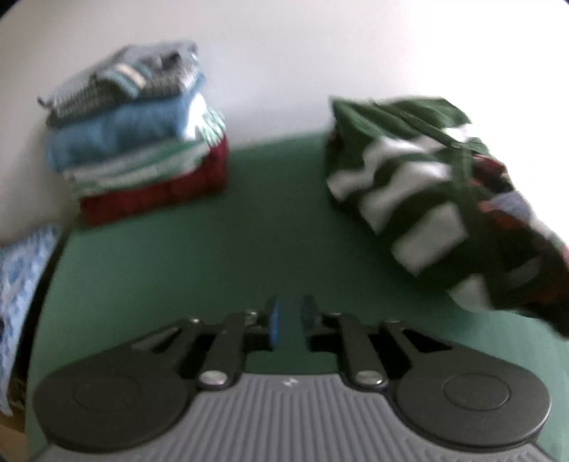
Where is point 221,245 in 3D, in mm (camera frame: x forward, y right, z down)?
(305, -84, 11)

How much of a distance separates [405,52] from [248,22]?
0.925 feet

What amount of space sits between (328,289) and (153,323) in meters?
0.18

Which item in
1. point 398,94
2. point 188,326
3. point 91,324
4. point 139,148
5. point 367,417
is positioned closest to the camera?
point 367,417

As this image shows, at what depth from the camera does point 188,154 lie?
31.6 centimetres

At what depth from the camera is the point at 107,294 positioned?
27.0 centimetres

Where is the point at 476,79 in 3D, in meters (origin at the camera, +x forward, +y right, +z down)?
(0.404, 0.403, -0.348)

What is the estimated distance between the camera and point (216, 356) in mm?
70

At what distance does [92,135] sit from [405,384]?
1.176 ft

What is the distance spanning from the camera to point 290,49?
1.161 feet

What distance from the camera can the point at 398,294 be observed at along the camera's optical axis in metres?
0.24

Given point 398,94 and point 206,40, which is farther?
point 398,94

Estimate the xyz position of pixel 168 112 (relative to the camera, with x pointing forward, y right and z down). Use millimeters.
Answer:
(251, -140, -140)

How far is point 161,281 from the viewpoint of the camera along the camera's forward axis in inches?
10.88

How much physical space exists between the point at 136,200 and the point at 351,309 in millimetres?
326

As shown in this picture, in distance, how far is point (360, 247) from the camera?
0.929ft

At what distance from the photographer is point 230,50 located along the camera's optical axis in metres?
0.34

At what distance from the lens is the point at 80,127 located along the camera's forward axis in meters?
0.23

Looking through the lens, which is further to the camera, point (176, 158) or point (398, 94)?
point (398, 94)

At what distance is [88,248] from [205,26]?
1.284ft

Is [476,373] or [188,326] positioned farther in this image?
[188,326]

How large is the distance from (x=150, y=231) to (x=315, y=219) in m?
0.23

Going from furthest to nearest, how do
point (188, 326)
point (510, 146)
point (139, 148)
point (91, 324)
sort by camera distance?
point (510, 146), point (139, 148), point (91, 324), point (188, 326)
